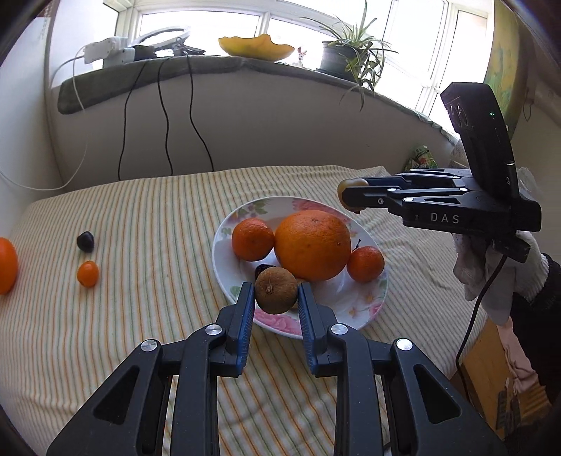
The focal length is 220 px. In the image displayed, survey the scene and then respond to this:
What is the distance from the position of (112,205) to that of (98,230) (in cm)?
5.0

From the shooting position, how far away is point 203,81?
1.109ft

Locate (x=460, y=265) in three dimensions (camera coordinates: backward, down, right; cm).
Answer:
(-13.2, 2.8, 15.6)

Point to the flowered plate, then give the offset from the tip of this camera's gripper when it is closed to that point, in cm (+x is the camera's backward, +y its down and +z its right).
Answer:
[224, 260], offset (-5.6, -1.1, -4.5)

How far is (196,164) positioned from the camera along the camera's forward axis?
472 mm

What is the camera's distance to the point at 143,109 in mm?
317

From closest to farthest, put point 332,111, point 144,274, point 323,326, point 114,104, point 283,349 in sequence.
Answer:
1. point 323,326
2. point 283,349
3. point 144,274
4. point 114,104
5. point 332,111

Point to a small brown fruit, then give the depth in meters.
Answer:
[275, 290], 0.110 meters

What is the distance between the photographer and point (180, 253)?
21.3cm

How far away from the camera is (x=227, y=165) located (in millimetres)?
511

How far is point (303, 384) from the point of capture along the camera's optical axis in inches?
5.53

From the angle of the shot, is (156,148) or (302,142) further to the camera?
(302,142)

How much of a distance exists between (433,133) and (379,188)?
35.23 inches

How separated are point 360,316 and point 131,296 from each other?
0.687 ft

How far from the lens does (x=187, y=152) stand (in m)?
0.435

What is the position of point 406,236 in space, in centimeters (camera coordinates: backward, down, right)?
(-31.0, 0.6, 21.3)

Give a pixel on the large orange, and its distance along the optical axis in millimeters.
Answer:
(312, 246), 175 millimeters

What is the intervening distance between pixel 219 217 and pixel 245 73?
32.8 cm

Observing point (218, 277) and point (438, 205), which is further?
point (218, 277)

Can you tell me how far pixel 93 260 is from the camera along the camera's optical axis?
0.580 ft
